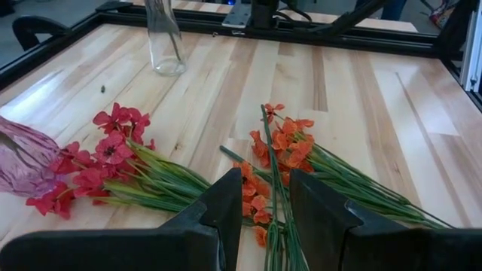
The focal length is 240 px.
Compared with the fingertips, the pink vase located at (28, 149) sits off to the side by 0.21 meters left.
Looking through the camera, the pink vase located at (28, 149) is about 0.22 meters away.
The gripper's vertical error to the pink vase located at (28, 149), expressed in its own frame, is 0.03 meters down.
